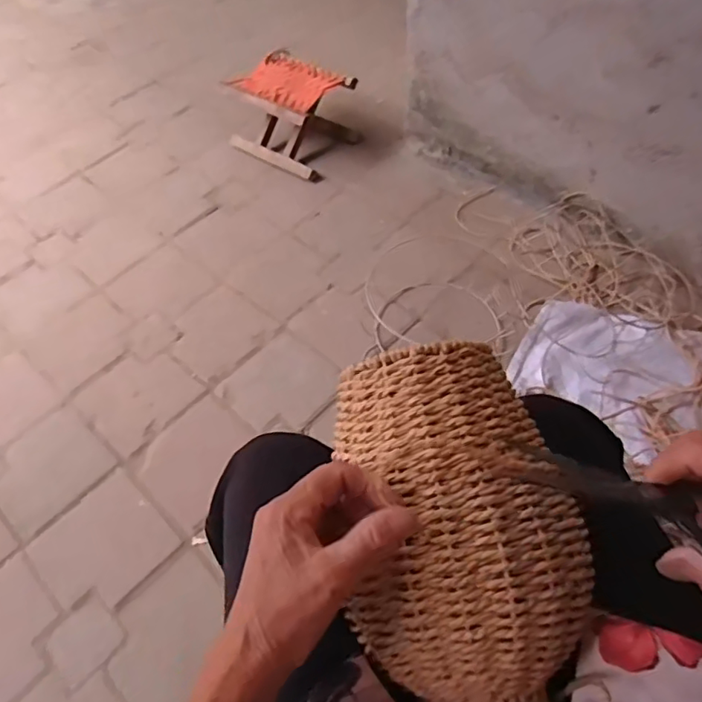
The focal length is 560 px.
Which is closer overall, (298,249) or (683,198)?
(683,198)

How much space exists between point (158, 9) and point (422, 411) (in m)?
2.343

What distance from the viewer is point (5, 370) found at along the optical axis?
1.168 metres

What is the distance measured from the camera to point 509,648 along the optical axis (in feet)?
1.045

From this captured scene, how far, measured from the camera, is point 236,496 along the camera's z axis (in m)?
0.458

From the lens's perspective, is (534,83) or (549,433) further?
(534,83)

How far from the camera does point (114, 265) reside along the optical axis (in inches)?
52.83

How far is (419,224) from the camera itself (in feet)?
4.654

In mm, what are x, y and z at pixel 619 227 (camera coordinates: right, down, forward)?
(604, -278, 1257)

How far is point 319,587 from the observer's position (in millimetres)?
280

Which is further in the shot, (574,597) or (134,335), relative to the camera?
(134,335)

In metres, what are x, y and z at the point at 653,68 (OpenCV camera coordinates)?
(0.542, -0.507, 1.001)

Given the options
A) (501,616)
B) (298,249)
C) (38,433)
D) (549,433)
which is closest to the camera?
(501,616)

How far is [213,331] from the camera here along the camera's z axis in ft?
3.996

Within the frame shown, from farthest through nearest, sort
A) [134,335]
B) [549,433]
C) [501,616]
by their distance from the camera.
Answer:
[134,335]
[549,433]
[501,616]

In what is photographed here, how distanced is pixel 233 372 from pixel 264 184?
2.270ft

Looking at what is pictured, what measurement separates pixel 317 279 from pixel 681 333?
2.559ft

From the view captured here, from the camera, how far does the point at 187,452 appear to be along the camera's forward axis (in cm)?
103.0

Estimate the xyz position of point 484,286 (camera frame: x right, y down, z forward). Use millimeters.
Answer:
(295, -142, 1235)

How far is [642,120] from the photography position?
1080 mm

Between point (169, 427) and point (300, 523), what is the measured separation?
835 mm

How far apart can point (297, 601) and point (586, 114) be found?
3.844 ft
